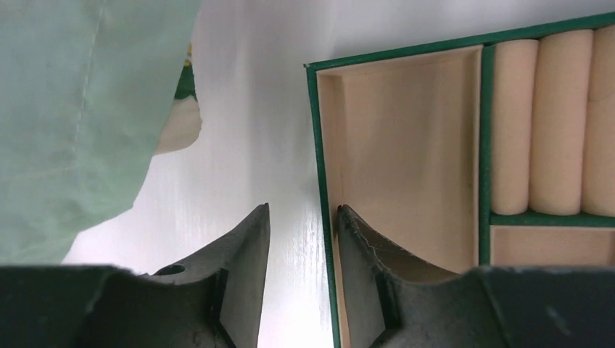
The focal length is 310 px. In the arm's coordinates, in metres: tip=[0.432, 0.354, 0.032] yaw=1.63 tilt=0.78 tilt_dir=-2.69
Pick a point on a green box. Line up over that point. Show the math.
Green box: at (528, 219)
Going straight down, the gripper lands at: (314, 201)
Offset right in the picture ≈ 0.091 m
Offset up in the picture ≈ 0.007 m (measured in the arm's xy plane; from this camera angle, the point appears below the landing spot)
Picture right, in the arm's axes = (cos(yaw), sin(yaw)) = (cos(1.63), sin(1.63)) = (-0.059, 0.998)
Picture up, in the arm's axes = (-sin(yaw), cos(yaw)) = (-0.998, -0.059)
Move = offset right × picture right + offset up × picture up = 0.091 × (-0.059, 0.998) + 0.007 × (-0.998, -0.059) = (-0.012, 0.090) m
New position = tip + move = (0.432, 0.354) + (-0.012, 0.090) = (0.420, 0.444) m
Length of the move = √((-0.012)² + 0.090²) = 0.091 m
Lined up to begin with (within 0.02 m)? 0.091 ≥ 0.02, so no
